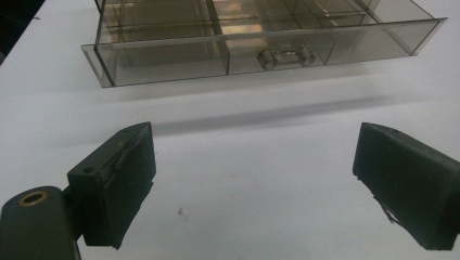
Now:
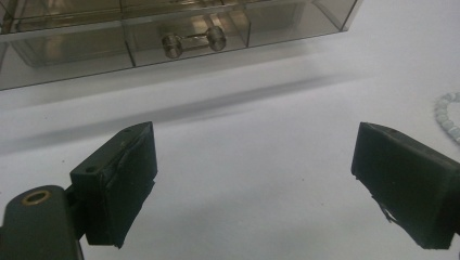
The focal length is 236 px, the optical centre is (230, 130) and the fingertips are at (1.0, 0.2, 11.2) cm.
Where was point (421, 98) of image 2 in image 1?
out of view
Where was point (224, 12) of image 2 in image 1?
[312, 34]
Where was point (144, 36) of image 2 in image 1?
[241, 50]
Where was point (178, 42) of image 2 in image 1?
[273, 57]
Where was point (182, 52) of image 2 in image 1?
[275, 65]
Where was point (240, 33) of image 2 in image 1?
[317, 52]
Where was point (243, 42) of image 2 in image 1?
[321, 60]
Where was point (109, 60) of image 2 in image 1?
[206, 67]
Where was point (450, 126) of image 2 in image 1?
out of view
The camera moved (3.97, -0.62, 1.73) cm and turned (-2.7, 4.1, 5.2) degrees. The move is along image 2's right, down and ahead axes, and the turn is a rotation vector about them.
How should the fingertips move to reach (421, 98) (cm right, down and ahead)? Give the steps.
In image 1: out of view, so can't triangulate
Depth by eye ≈ 17.7 cm
Right of the camera ≈ 14.5 cm
Down from the camera ≈ -2.4 cm
Offset = (right, down, depth) - fingertips = (14.5, -2.4, 17.7) - (1.0, 0.2, 11.2) = (13.5, -2.6, 6.5) cm
Would closing now pinch that exact spot? no
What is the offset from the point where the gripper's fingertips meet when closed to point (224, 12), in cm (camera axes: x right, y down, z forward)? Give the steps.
In image 1: (312, 34)
Lens distortion: small
Without the rotation = (312, 34) rotated by (2.7, -4.1, -5.2) degrees = (286, 17)
Shift in x = 286 - 224 = 62 px
Pixels from centre = 286 - 230 = 56 px
Depth = (focal length · move right - pixels from centre · move ahead) / shift = (236 · 3.97 - 56 · 1.73) / 62 = (936.92 - 96.88) / 62 = 840.04 / 62 = 13.5 cm
Right of the camera = (x - centre x) · depth / focal length = (224 - 230) · 13.5 / 236 = -0.3 cm
Down from the camera = (y - centre y) · depth / focal length = (12 - 130) · 13.5 / 236 = -6.8 cm
Offset = (right, down, depth) - fingertips = (-0.3, -6.8, 13.5) - (1.0, 0.2, 11.2) = (-1.3, -7.0, 2.3) cm
Would closing now pinch that exact spot? no
